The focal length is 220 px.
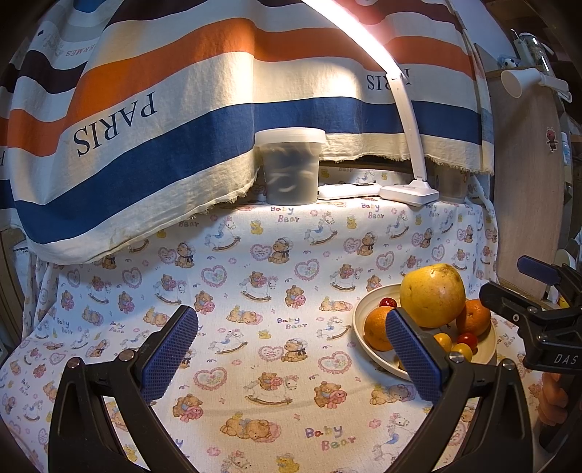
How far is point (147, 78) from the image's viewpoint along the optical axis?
18.0cm

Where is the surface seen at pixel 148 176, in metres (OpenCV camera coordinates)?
(-0.163, -0.076, 0.212)

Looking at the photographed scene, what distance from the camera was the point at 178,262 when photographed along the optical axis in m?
0.28

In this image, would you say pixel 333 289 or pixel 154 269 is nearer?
pixel 154 269

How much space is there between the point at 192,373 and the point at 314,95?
419mm

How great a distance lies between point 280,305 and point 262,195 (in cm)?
16.6

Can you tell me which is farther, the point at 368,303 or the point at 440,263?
the point at 368,303

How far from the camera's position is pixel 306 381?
0.615ft

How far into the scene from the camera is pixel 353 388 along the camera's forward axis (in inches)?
6.80

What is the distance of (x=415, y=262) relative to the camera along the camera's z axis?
0.35 meters

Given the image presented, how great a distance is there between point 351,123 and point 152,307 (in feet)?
1.39

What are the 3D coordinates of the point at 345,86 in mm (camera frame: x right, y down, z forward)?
(90, -255, 292)

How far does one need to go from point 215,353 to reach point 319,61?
44.5cm

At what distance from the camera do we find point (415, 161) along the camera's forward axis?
1.158 ft

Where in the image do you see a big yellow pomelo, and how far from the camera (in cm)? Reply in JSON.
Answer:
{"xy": [432, 294], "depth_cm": 20.5}

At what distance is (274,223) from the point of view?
286 mm

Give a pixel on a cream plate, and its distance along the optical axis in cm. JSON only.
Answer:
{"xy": [363, 309], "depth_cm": 27.5}

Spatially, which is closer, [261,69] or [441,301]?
[441,301]

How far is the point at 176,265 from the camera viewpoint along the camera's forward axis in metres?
0.28
